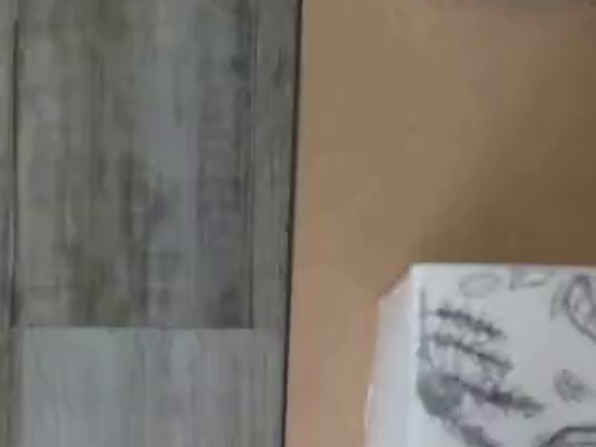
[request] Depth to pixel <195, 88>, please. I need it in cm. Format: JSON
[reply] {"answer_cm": 41.7}
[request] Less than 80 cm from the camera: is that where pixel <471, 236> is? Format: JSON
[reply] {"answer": true}
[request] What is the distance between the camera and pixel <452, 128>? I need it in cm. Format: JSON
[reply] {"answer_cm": 33.7}
